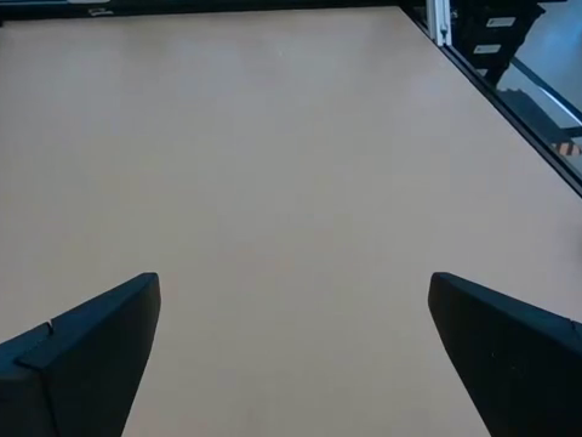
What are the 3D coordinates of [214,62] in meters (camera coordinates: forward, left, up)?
(0.430, 0.086, 0.172)

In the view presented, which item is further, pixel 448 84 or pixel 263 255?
pixel 448 84

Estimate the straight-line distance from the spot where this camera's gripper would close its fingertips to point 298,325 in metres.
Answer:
0.142

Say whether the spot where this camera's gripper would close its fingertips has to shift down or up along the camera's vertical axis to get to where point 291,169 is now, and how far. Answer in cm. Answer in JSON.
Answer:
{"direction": "up", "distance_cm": 6.2}

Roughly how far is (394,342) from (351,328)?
0.027m

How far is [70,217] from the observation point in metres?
0.272

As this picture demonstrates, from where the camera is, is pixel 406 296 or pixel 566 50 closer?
pixel 406 296

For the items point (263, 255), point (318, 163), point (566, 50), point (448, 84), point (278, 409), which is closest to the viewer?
point (278, 409)

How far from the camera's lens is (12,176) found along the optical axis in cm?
28.8

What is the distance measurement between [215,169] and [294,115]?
10.7 centimetres

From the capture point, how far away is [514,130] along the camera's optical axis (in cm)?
41.2

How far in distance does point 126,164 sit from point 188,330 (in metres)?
0.158

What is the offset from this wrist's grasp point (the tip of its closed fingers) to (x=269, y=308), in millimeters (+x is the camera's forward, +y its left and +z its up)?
(139, 15, -37)

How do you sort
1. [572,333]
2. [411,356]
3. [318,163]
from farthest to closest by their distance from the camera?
[318,163] → [411,356] → [572,333]

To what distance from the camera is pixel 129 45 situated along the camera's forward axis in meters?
0.432

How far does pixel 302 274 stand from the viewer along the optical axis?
26.8cm

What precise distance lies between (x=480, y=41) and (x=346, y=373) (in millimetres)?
623

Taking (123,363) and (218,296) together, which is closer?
(123,363)

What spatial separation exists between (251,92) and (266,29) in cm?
14.4

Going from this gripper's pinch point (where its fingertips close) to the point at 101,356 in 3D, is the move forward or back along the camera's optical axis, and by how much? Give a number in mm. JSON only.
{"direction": "back", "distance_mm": 38}

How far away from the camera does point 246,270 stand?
26.5 cm

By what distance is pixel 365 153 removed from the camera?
36.1 cm

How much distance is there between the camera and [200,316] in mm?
238

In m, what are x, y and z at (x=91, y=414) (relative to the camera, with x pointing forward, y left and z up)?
(0.069, 0.037, -0.036)

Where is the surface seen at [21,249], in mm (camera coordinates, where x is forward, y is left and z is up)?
(249, 182, -21)

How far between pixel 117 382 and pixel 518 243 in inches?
12.37

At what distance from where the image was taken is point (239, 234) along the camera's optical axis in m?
0.283
